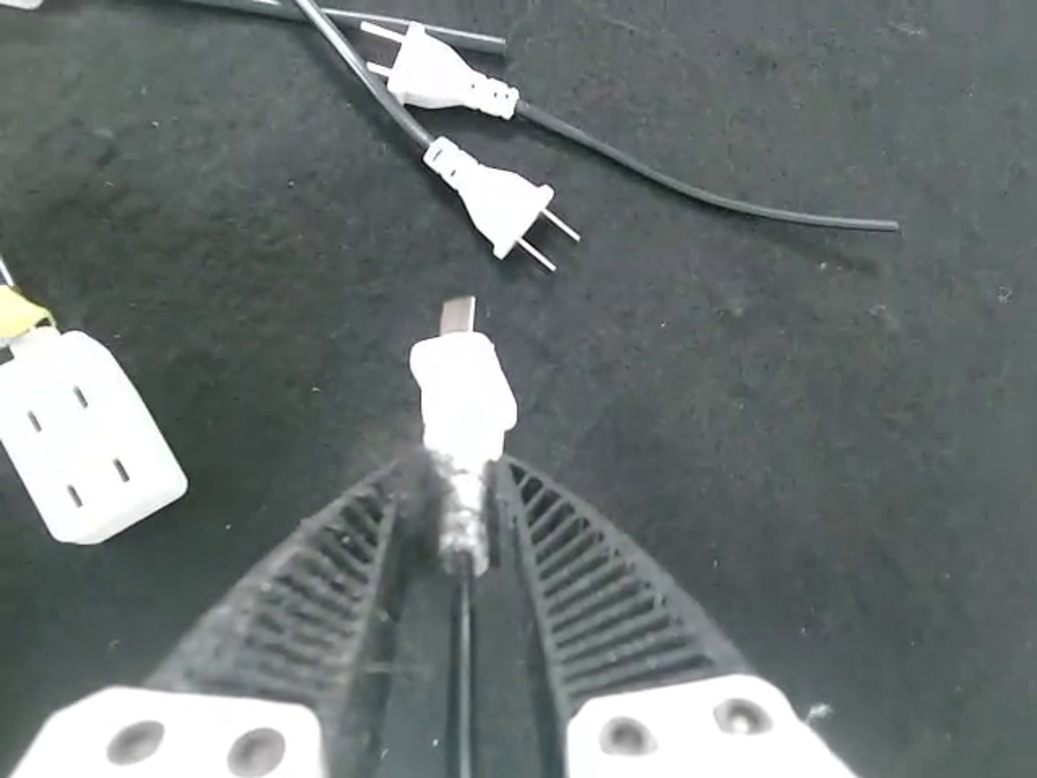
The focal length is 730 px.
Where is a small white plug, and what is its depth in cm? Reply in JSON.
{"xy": [430, 76], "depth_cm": 22.3}
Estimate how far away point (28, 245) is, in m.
0.205
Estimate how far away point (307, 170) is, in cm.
22.1
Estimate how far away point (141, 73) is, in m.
0.219
